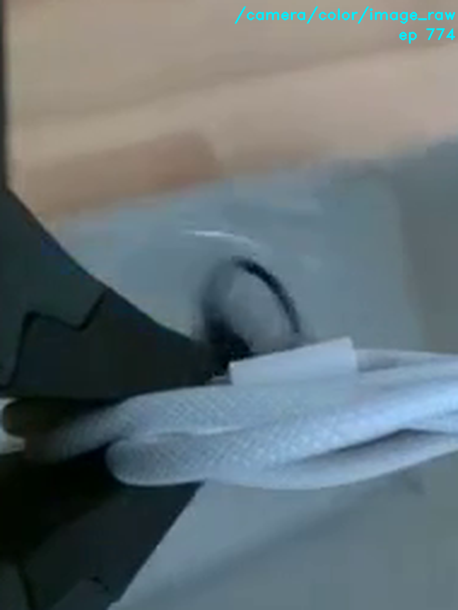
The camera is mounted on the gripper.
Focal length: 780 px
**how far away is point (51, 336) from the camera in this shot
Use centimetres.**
6.4cm, roughly.

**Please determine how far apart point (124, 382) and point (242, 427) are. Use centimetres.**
It's about 1.5cm.

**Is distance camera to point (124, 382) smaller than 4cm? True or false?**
false

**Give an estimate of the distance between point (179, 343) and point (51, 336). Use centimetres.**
Looks like 3.1cm.

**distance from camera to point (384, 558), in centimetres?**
I'd say 25.1cm.

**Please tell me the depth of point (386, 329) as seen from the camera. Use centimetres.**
The depth is 28.7cm.

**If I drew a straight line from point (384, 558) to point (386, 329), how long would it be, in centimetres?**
Looks like 8.3cm.

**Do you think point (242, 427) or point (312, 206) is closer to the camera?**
Point (242, 427) is in front.

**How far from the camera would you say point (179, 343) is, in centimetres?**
Roughly 9.4cm from the viewpoint.

